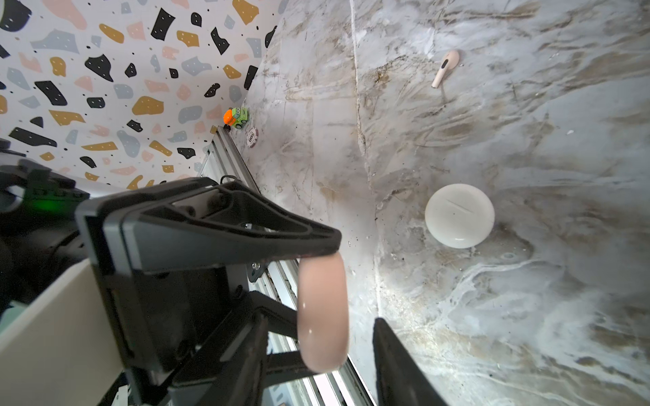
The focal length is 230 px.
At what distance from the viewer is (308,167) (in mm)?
342

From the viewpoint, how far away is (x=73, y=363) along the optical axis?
0.09 metres

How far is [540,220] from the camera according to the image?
164 mm

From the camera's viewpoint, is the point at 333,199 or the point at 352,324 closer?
the point at 352,324

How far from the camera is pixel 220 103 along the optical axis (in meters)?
0.58

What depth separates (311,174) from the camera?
335 millimetres

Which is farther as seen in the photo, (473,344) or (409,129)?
(409,129)

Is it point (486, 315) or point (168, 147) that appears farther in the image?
point (168, 147)

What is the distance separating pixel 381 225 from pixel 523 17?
0.21 metres

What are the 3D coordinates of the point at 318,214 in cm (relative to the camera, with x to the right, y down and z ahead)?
(-0.2, 1.8, 31.3)

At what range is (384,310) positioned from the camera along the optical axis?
230 millimetres

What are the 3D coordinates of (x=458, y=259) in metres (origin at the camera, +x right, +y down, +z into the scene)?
(0.118, 0.047, 0.194)

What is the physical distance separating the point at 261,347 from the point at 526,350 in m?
0.19

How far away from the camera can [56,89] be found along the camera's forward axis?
43.2 cm

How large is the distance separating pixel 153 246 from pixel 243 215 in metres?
0.05

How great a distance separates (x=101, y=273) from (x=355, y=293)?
8.62 inches

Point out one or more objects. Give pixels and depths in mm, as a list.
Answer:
- white case (459, 215): 182 mm
- table (527, 281): 164 mm
- chip (252, 137): 471 mm
- pink case (323, 288): 86 mm

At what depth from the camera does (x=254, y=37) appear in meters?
0.53
